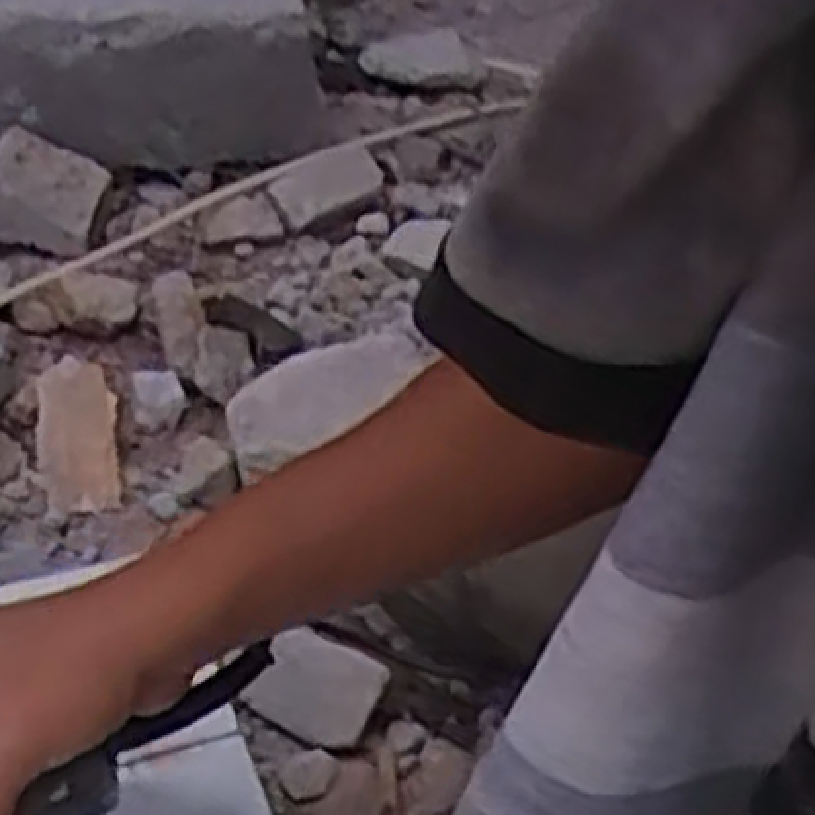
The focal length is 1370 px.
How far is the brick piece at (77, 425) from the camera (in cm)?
100.3
